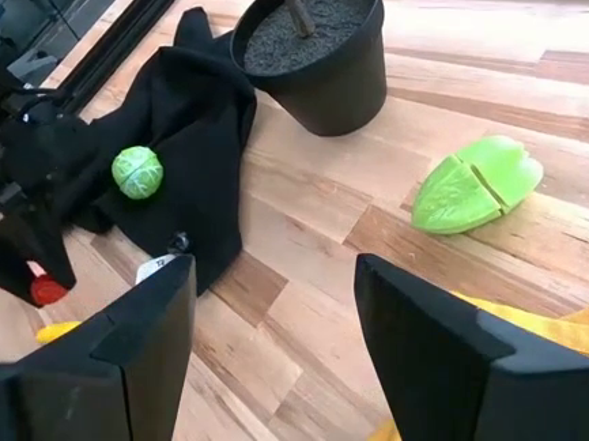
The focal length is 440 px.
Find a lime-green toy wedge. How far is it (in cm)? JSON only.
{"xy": [483, 180], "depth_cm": 26.1}
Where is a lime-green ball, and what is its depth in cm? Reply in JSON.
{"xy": [139, 173], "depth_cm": 43.8}
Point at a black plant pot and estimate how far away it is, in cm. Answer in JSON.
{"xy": [329, 93], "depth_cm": 32.4}
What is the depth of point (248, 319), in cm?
33.6
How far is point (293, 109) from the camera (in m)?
0.36
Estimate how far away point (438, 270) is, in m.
0.28
